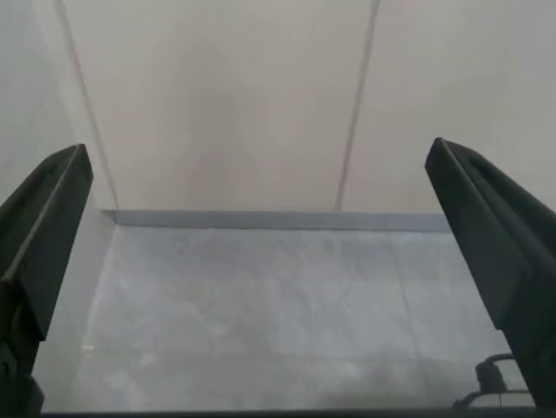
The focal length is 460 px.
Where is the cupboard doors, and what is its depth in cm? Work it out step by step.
Position in the image: (229, 46)
Endpoints: (83, 65), (361, 65)
Size in pixels = 361 - 83 = 278 px
Physical size ≈ 36.3 cm
Depth = focal length · physical size / size in pixels = 460 · 36.3 / 278 = 60.1 cm
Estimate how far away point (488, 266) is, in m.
0.10
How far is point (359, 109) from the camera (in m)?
0.63
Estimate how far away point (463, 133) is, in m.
0.66
